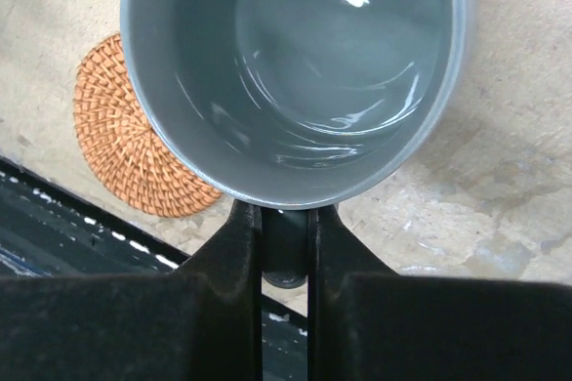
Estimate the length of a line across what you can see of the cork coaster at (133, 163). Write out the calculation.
Physical size: about 9.7 cm
Edge pixels: (81, 64), (178, 216)
Size in pixels = sqrt((178 - 81)^2 + (216 - 64)^2) = 180 px
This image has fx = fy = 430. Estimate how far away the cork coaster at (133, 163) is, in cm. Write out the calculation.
Depth = focal length * physical size / size in pixels = 430 * 9.7 / 180 = 23.2 cm
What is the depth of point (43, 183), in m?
0.26
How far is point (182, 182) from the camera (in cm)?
23.0
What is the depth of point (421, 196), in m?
0.20
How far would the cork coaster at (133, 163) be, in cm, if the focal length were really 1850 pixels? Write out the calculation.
Depth = focal length * physical size / size in pixels = 1850 * 9.7 / 180 = 99.7 cm
